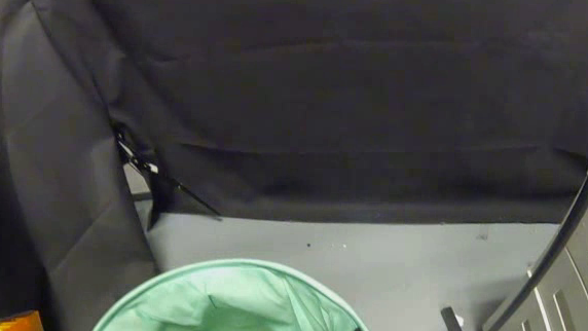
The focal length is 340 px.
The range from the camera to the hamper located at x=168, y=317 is 41 centimeters.
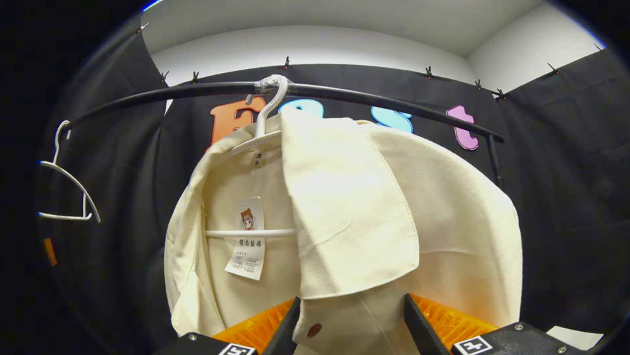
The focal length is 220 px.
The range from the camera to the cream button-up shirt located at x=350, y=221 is 11 centimeters.
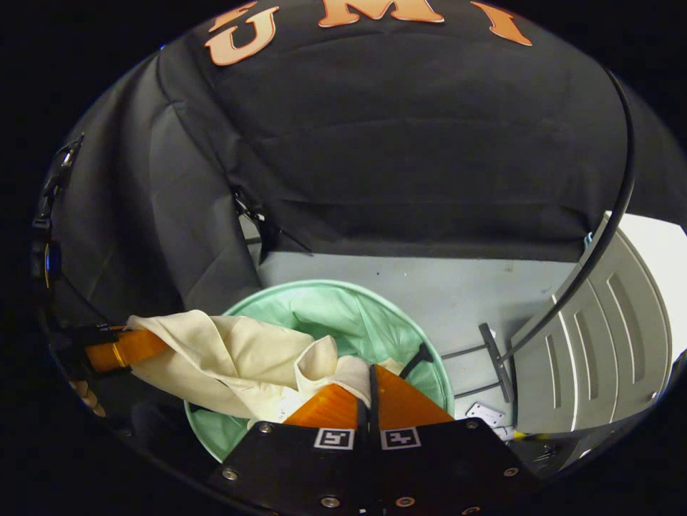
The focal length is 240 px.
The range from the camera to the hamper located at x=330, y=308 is 34 centimeters.
